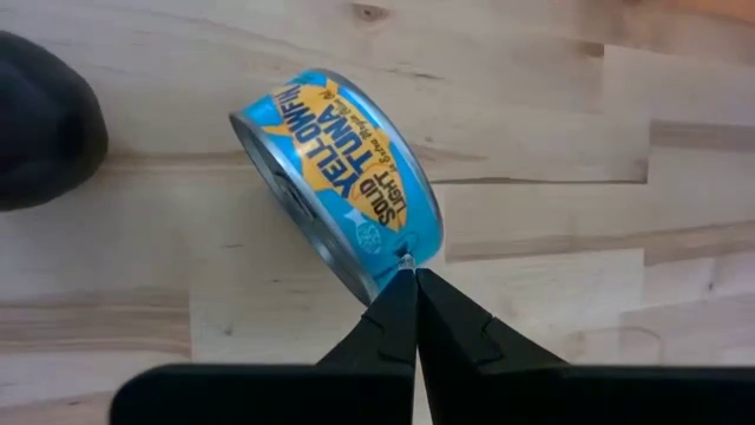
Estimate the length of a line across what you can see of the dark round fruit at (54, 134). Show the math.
Real span: about 4.7 cm
Edges: (54, 56), (54, 198)
Span in pixels = 198 - 56 = 142 px
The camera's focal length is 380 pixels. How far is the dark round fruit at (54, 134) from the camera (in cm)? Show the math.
Distance = focal length * real span / span in pixels = 380 * 4.7 / 142 = 12.6 cm
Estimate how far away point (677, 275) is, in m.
0.277
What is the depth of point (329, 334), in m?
0.193
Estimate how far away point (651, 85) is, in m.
0.253
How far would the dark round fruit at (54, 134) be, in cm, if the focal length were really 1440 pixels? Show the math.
Distance = focal length * real span / span in pixels = 1440 * 4.7 / 142 = 47.7 cm
